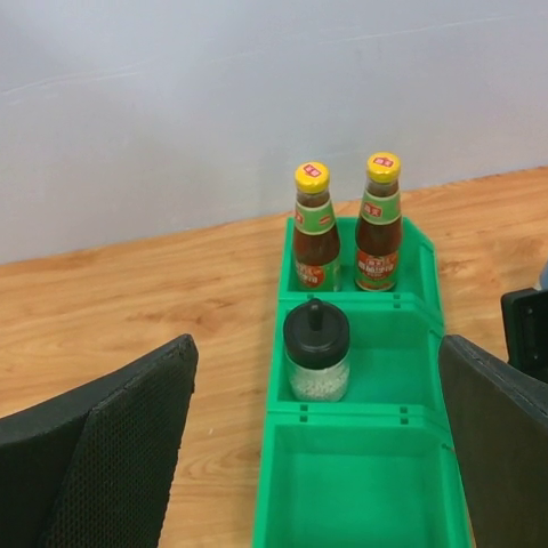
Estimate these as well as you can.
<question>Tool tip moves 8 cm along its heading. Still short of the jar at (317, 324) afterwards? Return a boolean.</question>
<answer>true</answer>
